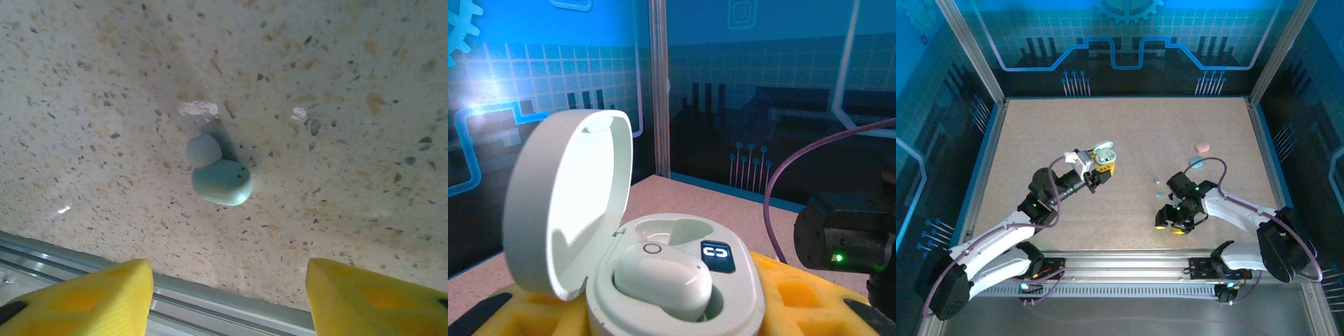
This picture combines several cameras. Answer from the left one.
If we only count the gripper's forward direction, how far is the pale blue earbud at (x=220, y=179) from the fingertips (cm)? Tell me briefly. 1.1 cm ahead.
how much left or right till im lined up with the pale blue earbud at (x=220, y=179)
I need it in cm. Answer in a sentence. It's 0.3 cm left.
